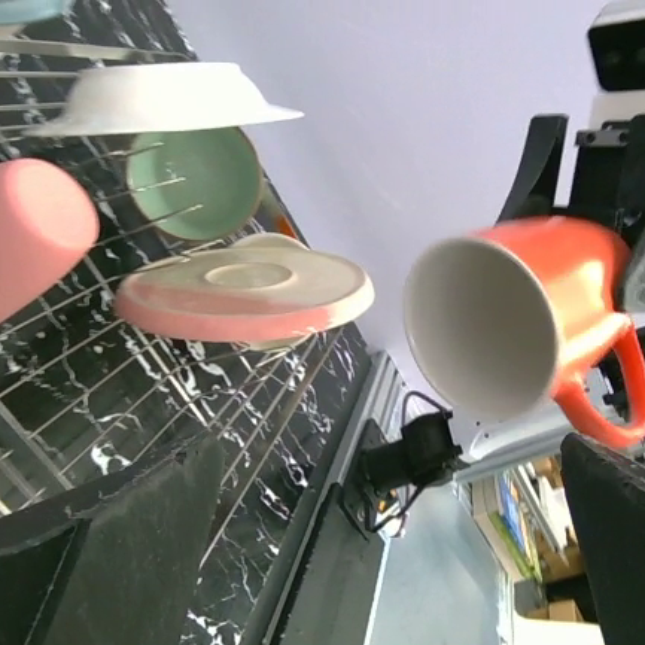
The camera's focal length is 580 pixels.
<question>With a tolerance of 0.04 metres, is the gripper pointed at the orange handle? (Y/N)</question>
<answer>N</answer>
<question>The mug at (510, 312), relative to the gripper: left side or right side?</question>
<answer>right</answer>
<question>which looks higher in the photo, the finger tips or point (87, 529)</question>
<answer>the finger tips</answer>
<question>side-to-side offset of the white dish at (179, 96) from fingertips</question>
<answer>0.154 metres left</answer>
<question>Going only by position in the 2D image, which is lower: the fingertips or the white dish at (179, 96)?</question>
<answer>the fingertips</answer>
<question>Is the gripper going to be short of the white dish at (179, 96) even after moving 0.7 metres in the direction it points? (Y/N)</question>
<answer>N</answer>
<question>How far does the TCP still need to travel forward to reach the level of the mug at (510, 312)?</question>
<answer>roughly 0.084 metres</answer>
